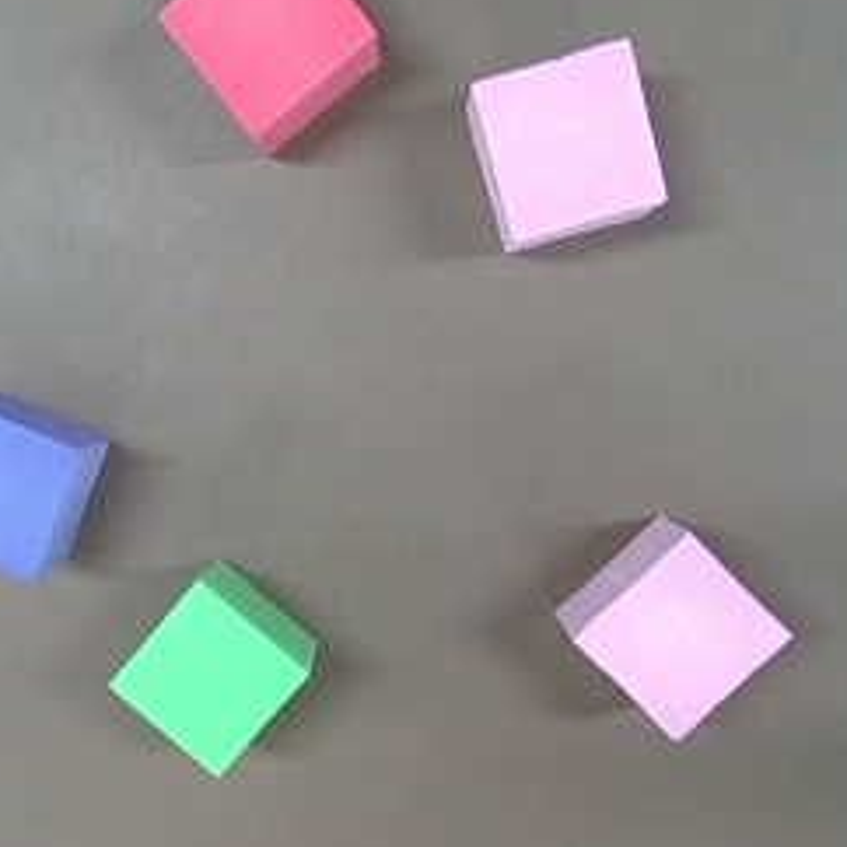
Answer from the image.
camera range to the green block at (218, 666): 556 mm
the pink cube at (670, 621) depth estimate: 539 mm
